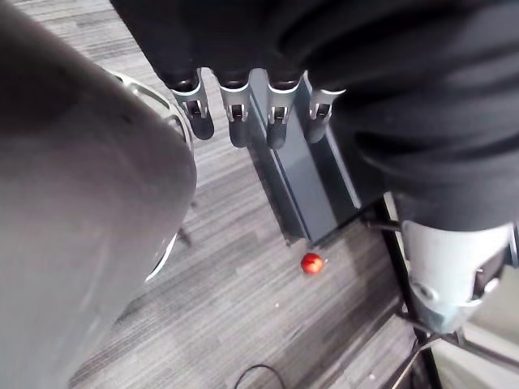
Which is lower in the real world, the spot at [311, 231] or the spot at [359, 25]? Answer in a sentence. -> The spot at [311, 231] is lower.
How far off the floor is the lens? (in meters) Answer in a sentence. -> It's 0.635 meters up.
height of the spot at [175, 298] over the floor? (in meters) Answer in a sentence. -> It's 0.000 meters up.
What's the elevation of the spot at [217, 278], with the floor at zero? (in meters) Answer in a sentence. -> It's 0.000 meters up.
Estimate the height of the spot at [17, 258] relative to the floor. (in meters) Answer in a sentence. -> Its height is 0.555 meters.
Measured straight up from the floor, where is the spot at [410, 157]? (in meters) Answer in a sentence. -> It's 0.593 meters up.
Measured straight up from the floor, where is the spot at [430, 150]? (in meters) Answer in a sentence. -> Its height is 0.597 meters.
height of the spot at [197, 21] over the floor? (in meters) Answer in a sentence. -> It's 0.568 meters up.
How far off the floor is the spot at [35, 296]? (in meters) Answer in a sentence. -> It's 0.550 meters up.
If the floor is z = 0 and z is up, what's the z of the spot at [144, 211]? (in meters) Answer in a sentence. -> It's 0.520 meters up.
